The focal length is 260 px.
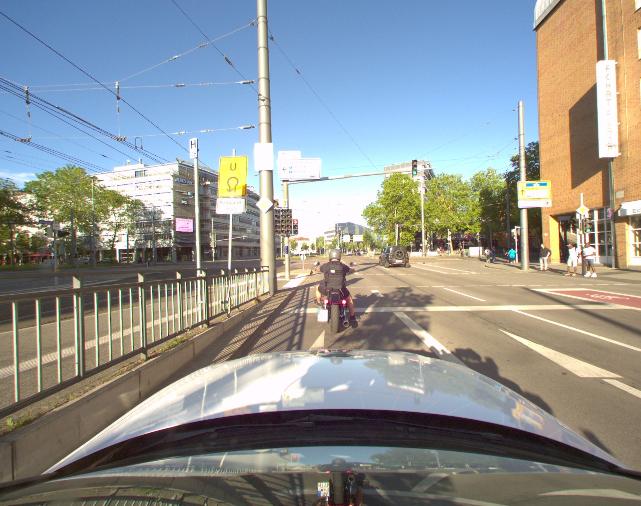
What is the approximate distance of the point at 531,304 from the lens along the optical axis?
7018 mm

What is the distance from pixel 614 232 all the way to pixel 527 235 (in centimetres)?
6190

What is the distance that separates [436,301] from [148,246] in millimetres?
76240

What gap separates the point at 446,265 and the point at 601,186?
11125 mm

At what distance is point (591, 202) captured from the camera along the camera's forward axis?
17.0m

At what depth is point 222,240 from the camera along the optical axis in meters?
78.3

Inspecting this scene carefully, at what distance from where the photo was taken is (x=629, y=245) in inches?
585

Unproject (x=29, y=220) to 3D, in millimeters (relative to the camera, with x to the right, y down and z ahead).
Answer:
(-44596, -4929, 41494)

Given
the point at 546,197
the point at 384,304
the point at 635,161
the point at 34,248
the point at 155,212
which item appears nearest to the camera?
the point at 384,304

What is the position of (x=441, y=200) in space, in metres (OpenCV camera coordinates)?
(29.37, -12.57, 62.14)

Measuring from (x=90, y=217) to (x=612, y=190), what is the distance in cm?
7031

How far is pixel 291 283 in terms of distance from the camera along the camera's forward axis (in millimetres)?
12482

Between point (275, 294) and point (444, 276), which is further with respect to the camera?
point (444, 276)

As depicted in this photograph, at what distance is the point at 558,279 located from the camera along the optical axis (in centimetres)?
1260

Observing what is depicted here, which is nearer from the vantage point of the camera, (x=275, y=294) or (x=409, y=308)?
(x=409, y=308)

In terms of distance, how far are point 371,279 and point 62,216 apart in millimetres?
61538

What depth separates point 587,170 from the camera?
677 inches

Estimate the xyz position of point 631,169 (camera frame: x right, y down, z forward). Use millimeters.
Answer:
(17935, -4711, 14485)

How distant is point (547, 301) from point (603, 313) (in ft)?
4.58

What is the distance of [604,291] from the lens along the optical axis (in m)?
8.96

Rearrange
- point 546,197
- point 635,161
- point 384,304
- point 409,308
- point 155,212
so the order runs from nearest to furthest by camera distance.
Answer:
point 409,308 < point 384,304 < point 635,161 < point 546,197 < point 155,212

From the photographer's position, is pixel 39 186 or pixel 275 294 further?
pixel 39 186

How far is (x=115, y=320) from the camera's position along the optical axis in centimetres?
508
